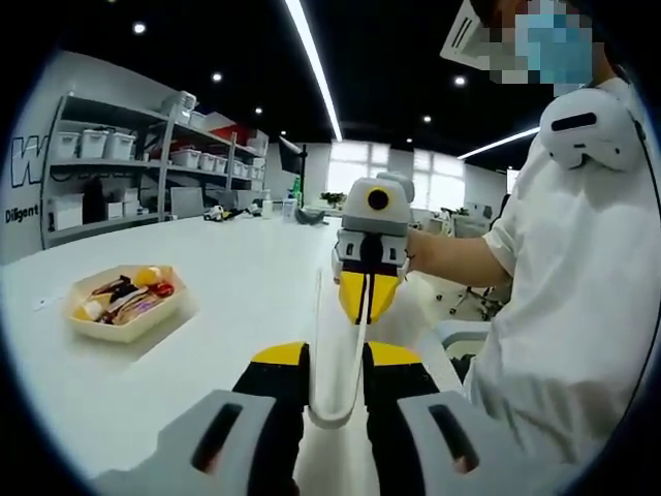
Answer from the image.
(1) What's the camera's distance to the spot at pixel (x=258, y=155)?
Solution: 3.952 metres
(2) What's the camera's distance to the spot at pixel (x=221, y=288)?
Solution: 0.316 metres
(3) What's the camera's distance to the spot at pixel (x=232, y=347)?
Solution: 0.188 metres
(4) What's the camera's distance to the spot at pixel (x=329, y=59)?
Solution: 2.184 metres
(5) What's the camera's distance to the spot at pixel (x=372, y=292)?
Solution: 0.176 metres
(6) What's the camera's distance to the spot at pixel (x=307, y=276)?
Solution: 0.419 metres
